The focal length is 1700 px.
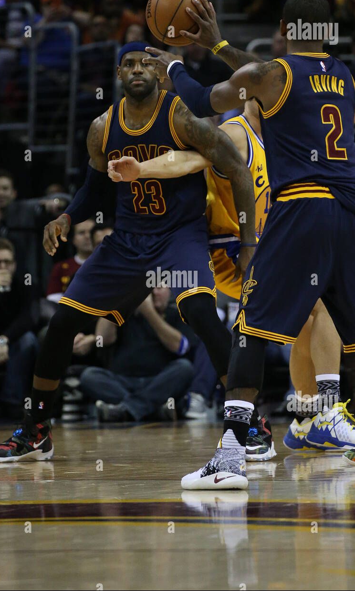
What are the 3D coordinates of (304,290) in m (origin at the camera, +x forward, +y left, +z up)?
(7.08, -0.53, 0.02)

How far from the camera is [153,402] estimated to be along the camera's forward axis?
1446 cm

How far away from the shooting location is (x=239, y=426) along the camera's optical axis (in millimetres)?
7136

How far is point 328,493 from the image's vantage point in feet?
22.1

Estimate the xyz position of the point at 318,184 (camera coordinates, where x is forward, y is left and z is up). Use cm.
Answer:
(723, -60, 47)

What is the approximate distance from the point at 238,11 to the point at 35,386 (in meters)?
17.2

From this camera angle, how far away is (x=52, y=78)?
21.1 meters

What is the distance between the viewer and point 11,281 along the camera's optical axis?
49.1ft

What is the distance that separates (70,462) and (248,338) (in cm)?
249

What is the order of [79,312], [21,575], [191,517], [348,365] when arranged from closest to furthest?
1. [21,575]
2. [191,517]
3. [79,312]
4. [348,365]

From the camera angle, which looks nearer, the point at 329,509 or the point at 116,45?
the point at 329,509

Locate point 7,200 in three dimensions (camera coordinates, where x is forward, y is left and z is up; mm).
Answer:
(17311, 1737, 967)

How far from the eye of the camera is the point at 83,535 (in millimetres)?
5457

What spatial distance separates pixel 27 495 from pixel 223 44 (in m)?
2.15

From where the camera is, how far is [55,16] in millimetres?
22447

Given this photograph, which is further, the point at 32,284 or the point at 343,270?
the point at 32,284

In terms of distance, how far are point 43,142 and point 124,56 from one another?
11.9 metres

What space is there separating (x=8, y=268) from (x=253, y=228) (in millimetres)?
6000

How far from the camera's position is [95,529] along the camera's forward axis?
562cm

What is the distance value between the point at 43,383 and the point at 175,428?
353 centimetres

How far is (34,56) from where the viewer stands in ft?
67.7

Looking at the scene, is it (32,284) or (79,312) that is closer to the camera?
(79,312)

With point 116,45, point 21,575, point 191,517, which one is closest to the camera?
point 21,575
